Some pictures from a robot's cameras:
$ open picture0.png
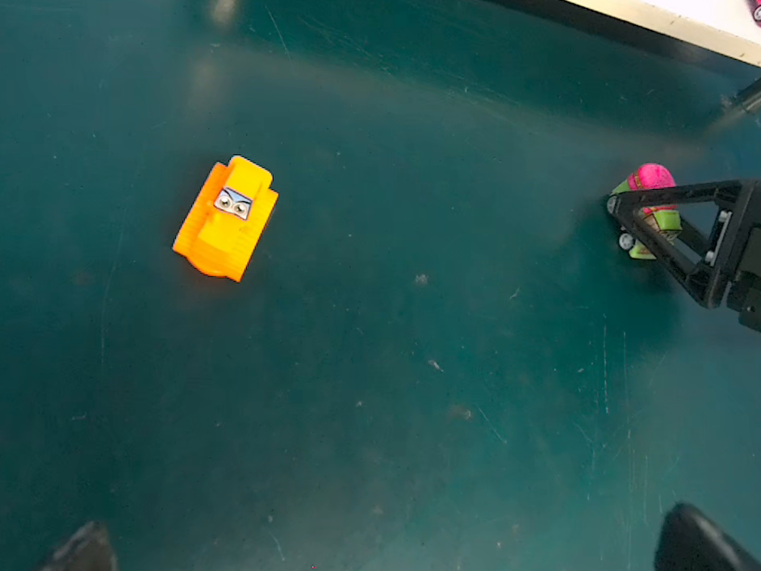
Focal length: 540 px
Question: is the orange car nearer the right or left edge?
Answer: left

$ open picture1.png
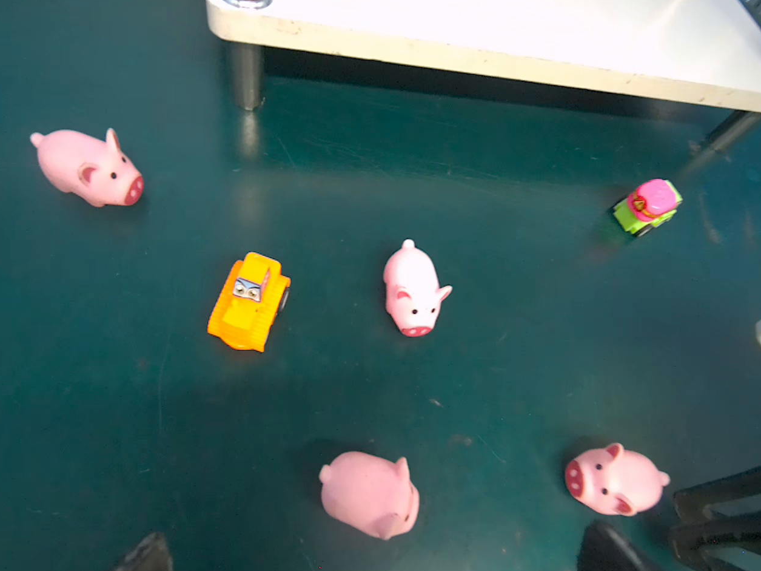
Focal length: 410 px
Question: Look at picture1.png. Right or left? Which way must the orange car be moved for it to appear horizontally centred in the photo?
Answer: right

